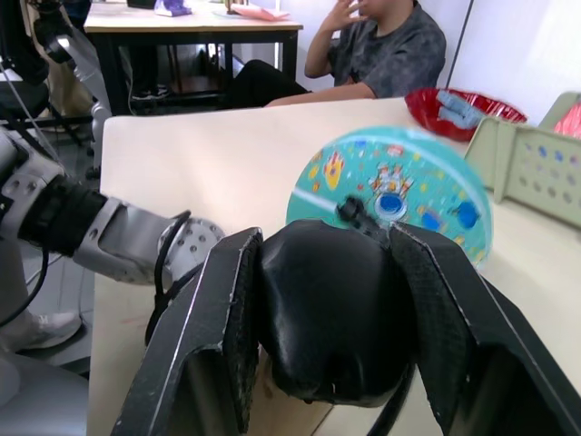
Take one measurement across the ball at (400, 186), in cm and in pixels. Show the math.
Actual size ~ 14.5 cm
Edge pixels: (306, 165), (489, 206)
Apparent size = sqrt((489 - 306)**2 + (206 - 165)**2) = 188 px
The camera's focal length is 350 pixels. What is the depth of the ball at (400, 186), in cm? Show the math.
Distance from the camera = focal length * actual size / apparent size = 350 * 14.5 / 188 = 27.0 cm
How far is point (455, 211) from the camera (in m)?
0.24
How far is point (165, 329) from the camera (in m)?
0.06
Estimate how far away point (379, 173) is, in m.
0.25
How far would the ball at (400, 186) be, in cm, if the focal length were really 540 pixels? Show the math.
Distance from the camera = focal length * actual size / apparent size = 540 * 14.5 / 188 = 41.6 cm
